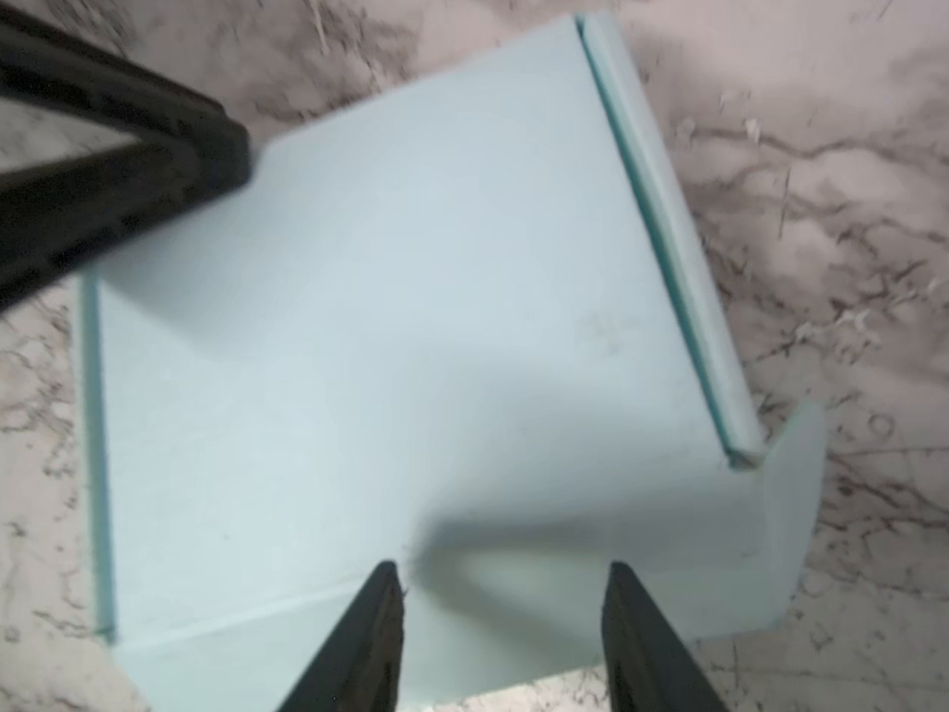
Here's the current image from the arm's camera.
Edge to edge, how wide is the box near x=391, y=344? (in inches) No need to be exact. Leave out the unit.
6

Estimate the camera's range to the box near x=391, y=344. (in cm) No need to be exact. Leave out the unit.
11

